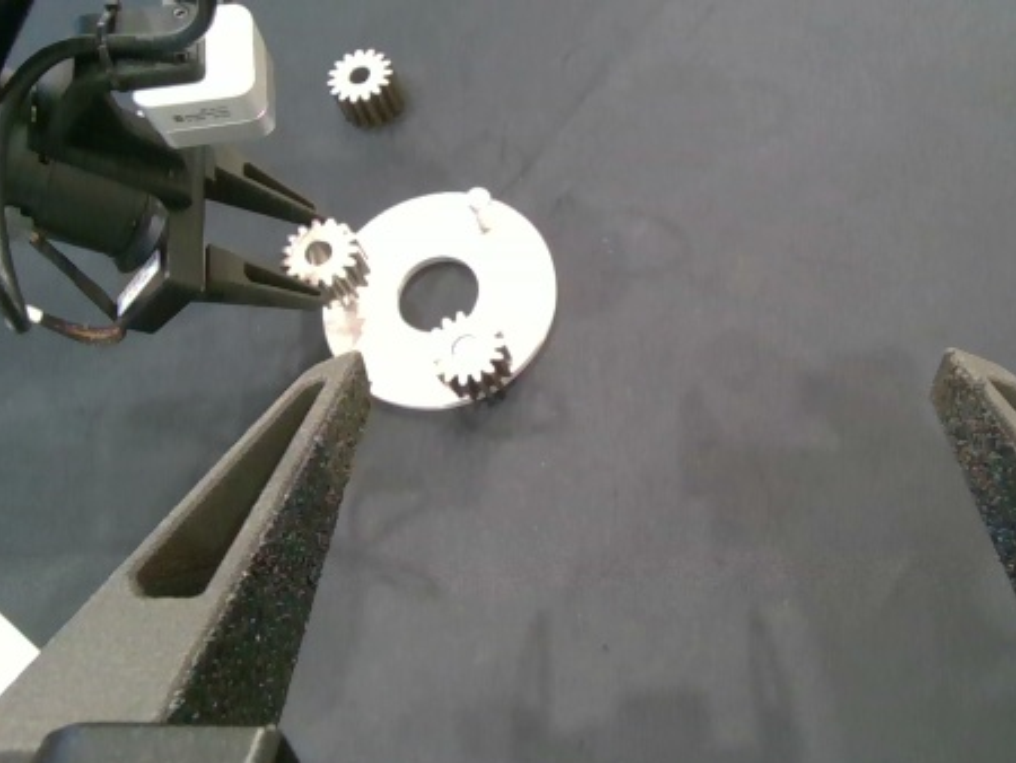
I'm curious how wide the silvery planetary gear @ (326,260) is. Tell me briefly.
Around 4.4 centimetres across.
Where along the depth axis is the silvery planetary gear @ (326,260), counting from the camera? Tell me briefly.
The camera is 39.8 centimetres from the silvery planetary gear @ (326,260).
